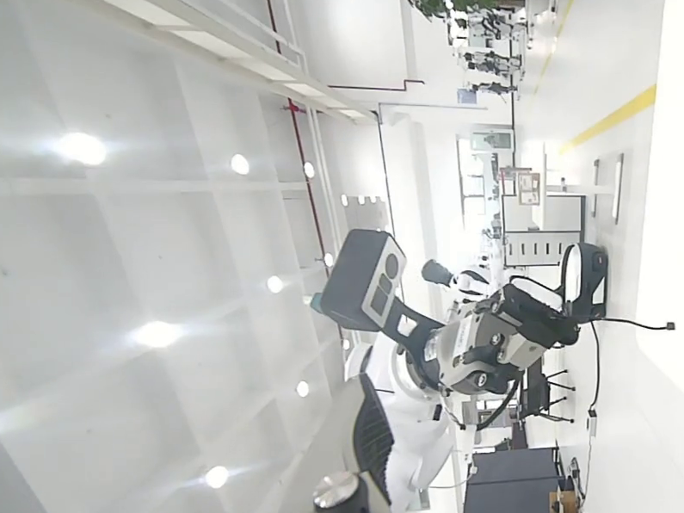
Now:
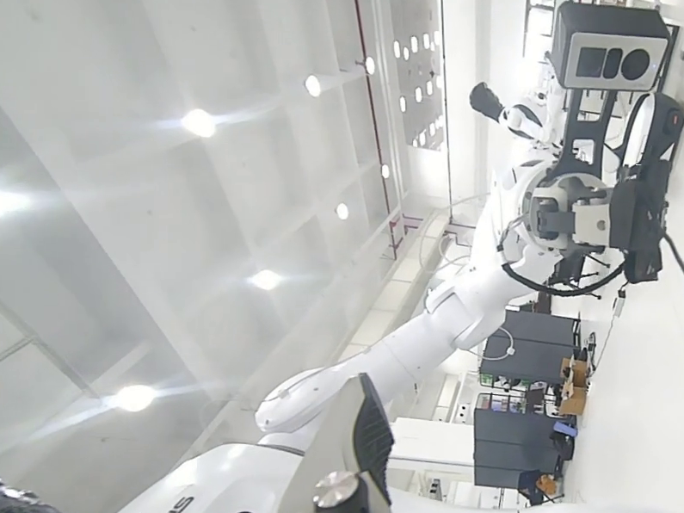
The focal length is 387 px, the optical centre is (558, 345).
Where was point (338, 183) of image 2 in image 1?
[298, 363]
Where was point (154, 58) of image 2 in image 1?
[117, 287]
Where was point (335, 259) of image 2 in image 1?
[294, 438]
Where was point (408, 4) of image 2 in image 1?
[360, 210]
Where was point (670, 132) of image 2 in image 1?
[598, 269]
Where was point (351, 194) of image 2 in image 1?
[311, 371]
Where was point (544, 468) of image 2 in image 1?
out of view
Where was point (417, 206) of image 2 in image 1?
hidden
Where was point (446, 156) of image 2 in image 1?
hidden
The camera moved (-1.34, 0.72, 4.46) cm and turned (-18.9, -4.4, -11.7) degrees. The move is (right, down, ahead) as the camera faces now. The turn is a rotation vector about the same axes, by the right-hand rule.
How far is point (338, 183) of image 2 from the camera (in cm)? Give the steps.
In image 1: (298, 363)
Lens distortion: small
Corrected for the turn = (298, 363) rotated by (18.9, 4.4, 11.7) degrees = (340, 183)
Shift in x = 340 - 338 = 2 px, too small to triangulate
Estimated depth: about 616.5 cm
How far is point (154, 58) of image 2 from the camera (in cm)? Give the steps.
In image 1: (117, 287)
Lens distortion: small
Corrected for the turn = (117, 287) rotated by (18.9, 4.4, 11.7) degrees = (156, 60)
Shift in x = 156 - 154 = 2 px, too small to triangulate
Estimated depth: about 376.8 cm
